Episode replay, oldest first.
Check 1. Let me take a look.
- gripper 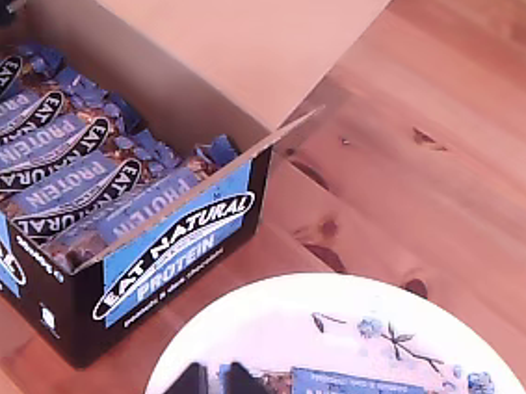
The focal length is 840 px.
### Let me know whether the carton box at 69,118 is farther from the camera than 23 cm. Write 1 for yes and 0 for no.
1

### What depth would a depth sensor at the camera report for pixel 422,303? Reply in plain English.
Around 45.1 cm.

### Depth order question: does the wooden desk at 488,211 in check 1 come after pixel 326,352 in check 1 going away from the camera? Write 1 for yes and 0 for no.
1

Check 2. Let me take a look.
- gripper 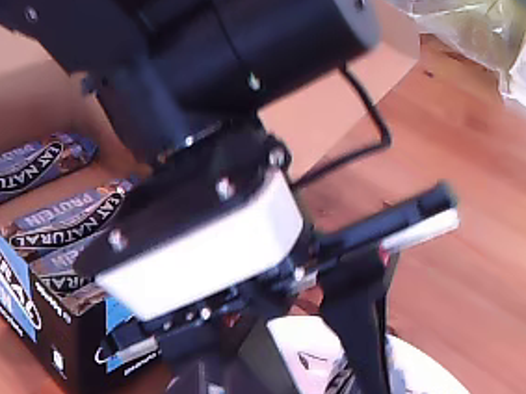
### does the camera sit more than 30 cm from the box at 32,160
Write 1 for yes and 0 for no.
1

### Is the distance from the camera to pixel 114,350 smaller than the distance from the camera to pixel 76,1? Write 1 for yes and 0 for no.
0

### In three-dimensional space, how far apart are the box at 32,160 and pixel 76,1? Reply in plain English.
My estimate is 36.4 cm.

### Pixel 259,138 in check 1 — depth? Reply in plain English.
Roughly 46.0 cm.

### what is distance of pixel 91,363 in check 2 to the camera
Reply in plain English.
The camera is 47.9 cm from pixel 91,363 in check 2.

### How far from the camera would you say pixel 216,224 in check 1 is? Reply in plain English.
Looks like 45.4 cm.

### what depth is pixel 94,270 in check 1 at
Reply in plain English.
It's roughly 38.5 cm from the lens.

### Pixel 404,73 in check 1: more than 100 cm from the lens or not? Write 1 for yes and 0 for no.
0

